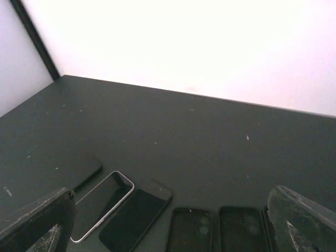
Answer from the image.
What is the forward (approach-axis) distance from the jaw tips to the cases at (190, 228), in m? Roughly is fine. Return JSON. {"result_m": 0.18}
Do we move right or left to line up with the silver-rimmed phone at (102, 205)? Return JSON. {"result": "left"}
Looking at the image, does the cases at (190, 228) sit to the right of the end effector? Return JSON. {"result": true}
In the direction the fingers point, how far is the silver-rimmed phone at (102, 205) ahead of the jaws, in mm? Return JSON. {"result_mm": 223}
